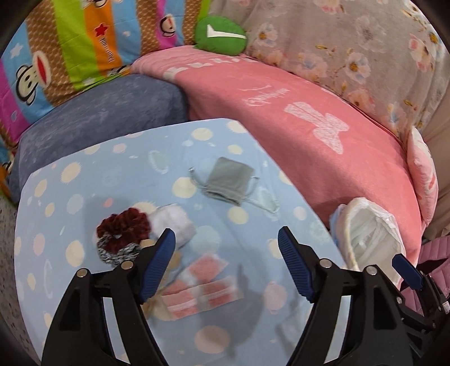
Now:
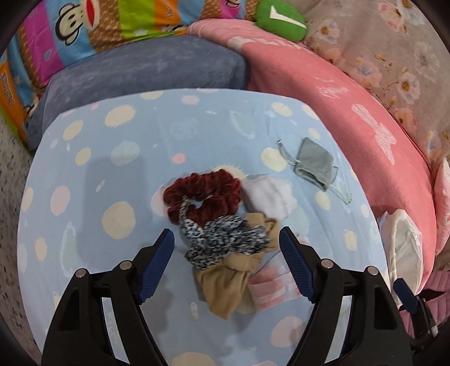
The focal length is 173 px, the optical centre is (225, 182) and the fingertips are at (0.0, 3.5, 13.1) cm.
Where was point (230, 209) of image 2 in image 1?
[139, 238]
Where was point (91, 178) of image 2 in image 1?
[56, 226]
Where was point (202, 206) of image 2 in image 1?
[120, 237]
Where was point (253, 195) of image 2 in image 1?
[153, 225]
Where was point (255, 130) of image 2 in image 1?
[169, 164]
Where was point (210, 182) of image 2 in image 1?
[123, 219]
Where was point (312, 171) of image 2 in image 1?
[219, 191]
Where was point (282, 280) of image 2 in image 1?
[191, 292]
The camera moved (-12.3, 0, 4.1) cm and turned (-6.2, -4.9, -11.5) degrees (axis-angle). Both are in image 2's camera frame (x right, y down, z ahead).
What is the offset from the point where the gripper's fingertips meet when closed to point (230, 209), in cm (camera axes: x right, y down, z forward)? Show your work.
Same point in image 1: (139, 238)
Lens distortion: too large to triangulate
Depth by eye ≈ 19.5 cm
Right of the camera = (x - centre x) × depth / focal length = (230 - 225) × 19.5 / 173 = 0.6 cm
Down from the camera = (y - centre y) × depth / focal length = (209 - 182) × 19.5 / 173 = 3.0 cm
From the fingertips = (right, down, depth) - fingertips = (0.6, 3.0, 19.5) - (0.0, 3.5, 13.1) = (0.6, -0.5, 6.4) cm
Would closing now pinch that exact spot? no
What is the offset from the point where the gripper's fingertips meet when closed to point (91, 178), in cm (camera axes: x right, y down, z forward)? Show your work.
Same point in image 1: (56, 226)
Lens distortion: too large to triangulate
Depth by eye ≈ 19.3 cm
Right of the camera ≈ -19.1 cm
Down from the camera ≈ -0.5 cm
From the fingertips = (right, down, depth) - fingertips = (-19.1, -0.5, 19.3) - (0.0, 3.5, 13.1) = (-19.1, -4.0, 6.2) cm
Would closing now pinch that exact spot? no
